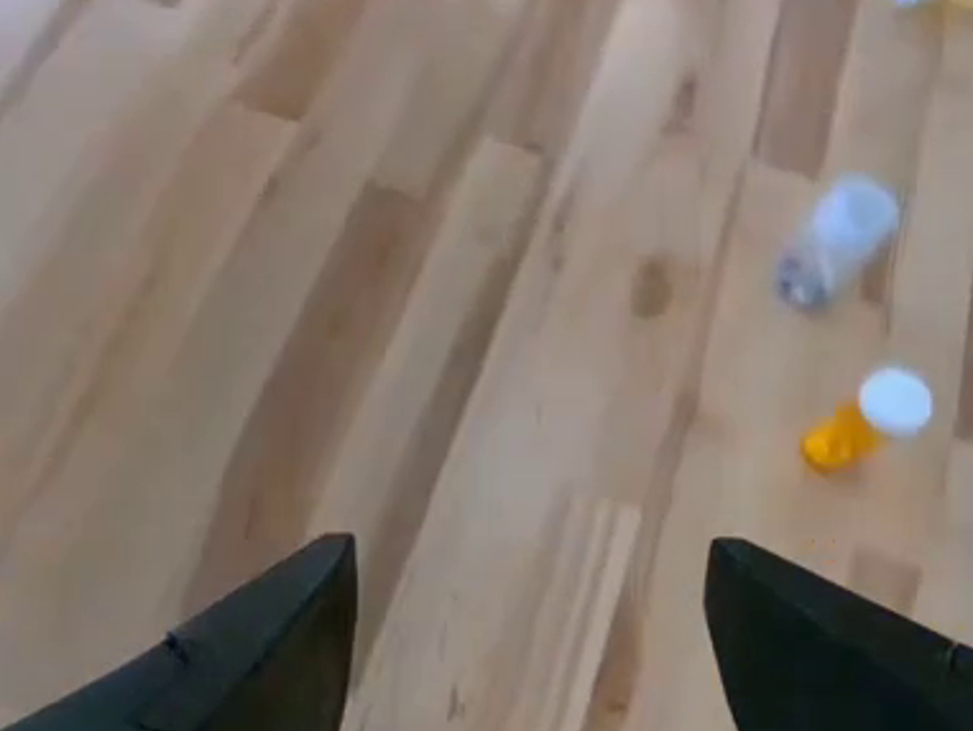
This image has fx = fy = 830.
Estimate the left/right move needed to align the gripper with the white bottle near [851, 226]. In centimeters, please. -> Right: 15.5 centimeters.
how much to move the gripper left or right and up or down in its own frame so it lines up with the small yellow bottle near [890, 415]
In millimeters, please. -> Right: 153 millimeters, down: 48 millimeters.
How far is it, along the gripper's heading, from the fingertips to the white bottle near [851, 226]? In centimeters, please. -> 27.4 centimeters.
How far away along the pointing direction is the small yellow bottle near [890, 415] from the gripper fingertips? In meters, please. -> 0.211 meters.
